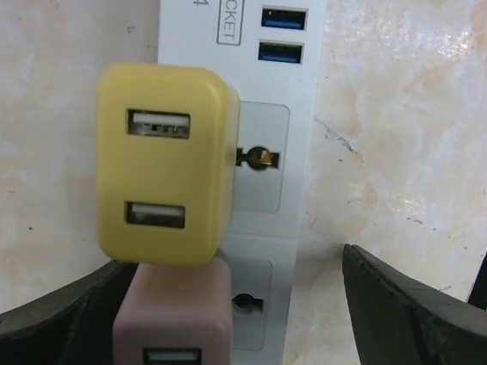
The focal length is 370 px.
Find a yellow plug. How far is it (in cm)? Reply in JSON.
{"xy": [168, 107], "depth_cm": 6.9}
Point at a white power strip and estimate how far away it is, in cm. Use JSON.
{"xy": [252, 39], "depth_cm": 10.8}
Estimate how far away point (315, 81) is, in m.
0.110
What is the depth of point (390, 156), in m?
0.144
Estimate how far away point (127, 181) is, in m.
0.072
